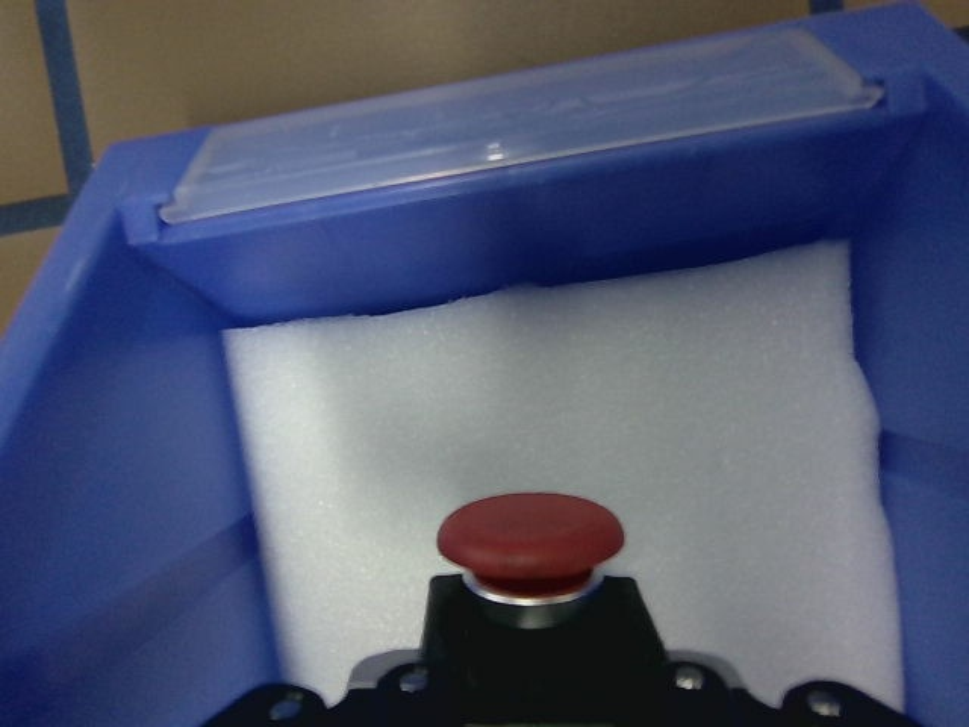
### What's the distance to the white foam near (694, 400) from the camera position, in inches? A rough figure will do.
about 7 in

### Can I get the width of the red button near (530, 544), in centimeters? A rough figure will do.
about 4 cm

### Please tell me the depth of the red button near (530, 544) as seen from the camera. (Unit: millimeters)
about 132 mm

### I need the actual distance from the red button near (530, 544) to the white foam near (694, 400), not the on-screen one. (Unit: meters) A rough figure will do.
about 0.08 m

